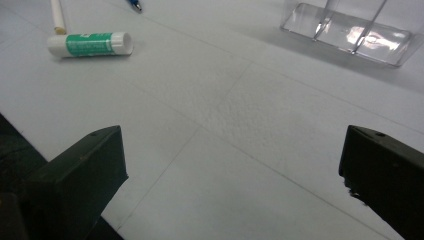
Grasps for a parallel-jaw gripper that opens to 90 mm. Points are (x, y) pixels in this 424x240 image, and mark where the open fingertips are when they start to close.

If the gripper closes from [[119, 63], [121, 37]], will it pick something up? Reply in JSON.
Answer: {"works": true}

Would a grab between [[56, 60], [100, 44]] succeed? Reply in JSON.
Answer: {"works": false, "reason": "too_narrow"}

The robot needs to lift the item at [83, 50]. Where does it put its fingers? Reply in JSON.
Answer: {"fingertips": [[53, 73], [99, 32]]}

